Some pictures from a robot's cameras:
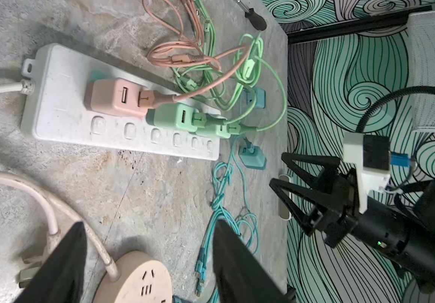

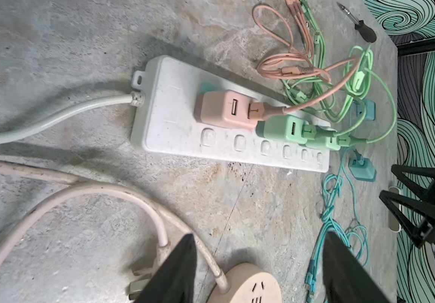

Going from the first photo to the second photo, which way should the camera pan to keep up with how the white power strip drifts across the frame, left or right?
Right.
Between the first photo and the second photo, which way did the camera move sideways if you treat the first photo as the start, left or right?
Left.
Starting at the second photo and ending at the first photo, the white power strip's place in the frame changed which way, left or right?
Left.
